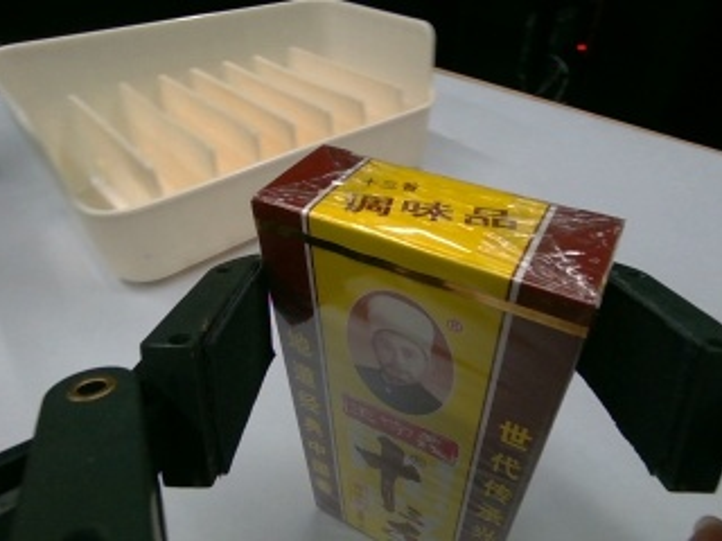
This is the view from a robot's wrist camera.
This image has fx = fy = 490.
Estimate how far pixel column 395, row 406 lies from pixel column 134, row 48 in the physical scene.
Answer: about 307mm
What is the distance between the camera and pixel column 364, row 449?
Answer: about 112mm
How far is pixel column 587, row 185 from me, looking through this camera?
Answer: about 332mm
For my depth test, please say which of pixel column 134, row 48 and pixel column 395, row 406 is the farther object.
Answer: pixel column 134, row 48
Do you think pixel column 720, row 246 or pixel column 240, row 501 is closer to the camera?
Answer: pixel column 240, row 501
